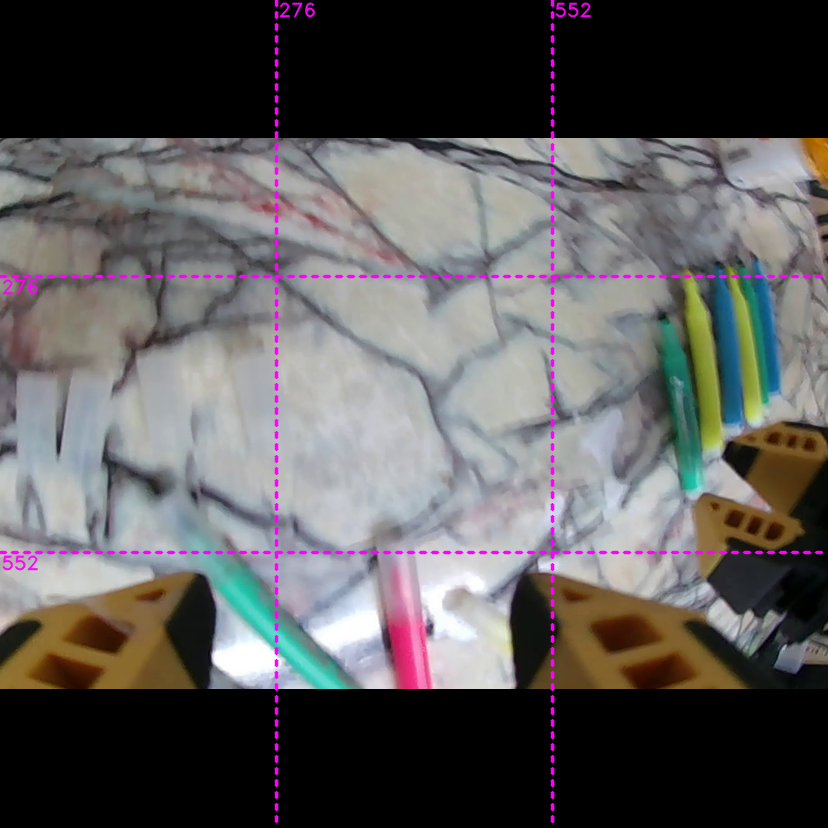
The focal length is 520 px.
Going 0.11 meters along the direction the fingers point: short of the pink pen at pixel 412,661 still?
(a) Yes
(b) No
(b) No
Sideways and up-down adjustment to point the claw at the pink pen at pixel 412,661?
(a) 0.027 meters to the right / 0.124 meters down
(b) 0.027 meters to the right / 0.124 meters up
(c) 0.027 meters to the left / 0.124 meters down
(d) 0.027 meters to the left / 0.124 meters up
(a) 0.027 meters to the right / 0.124 meters down
